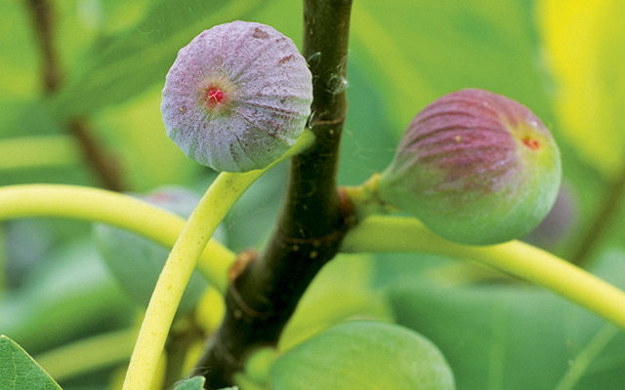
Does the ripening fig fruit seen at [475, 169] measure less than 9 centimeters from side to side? Yes
